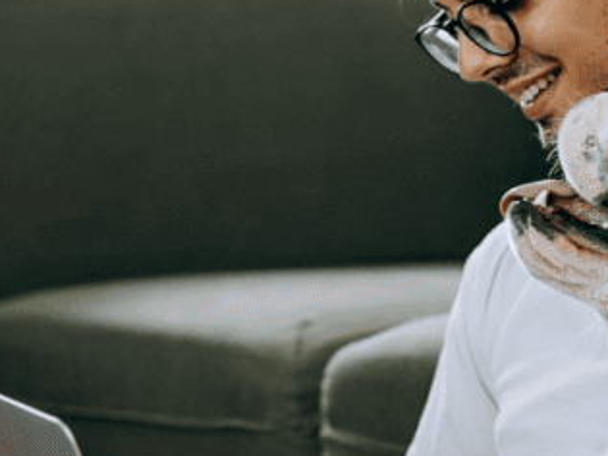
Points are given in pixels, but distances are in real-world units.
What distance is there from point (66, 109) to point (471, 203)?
73cm

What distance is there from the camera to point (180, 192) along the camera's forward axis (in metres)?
2.91

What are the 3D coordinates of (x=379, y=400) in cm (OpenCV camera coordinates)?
(9, 20, 195)

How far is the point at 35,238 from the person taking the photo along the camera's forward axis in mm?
2873

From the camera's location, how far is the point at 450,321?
149cm

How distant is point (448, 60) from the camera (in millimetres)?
1497

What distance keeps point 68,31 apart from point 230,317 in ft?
2.68

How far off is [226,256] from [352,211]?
0.77ft

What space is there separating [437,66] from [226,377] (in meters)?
0.98

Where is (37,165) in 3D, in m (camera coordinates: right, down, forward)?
(-0.44, -0.11, 2.87)

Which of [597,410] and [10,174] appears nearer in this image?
[597,410]

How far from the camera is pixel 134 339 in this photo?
2375mm

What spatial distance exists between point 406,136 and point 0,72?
2.30ft

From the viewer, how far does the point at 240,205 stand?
2938 millimetres

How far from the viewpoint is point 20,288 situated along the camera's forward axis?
9.41 ft

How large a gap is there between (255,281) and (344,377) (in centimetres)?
65

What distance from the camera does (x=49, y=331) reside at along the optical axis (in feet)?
8.35

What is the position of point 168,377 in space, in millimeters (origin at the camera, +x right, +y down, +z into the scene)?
(-180, 202, 2287)

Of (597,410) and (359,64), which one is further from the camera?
(359,64)

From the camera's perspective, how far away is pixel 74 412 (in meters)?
2.47

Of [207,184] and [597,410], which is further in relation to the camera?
[207,184]
